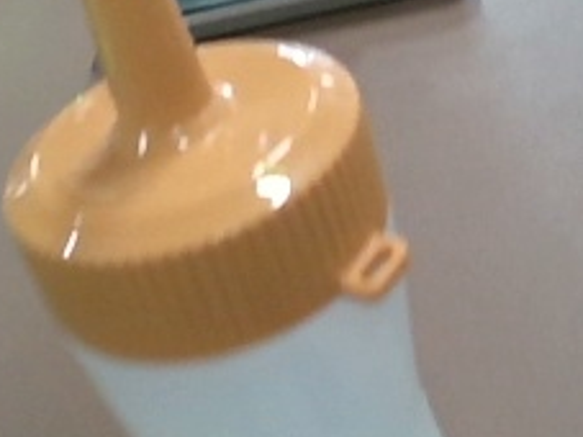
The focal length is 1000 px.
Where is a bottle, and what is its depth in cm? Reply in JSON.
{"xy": [193, 209], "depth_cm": 12.1}
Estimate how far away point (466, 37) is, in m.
0.456
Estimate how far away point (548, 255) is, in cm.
32.9
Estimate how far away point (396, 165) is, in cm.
39.1
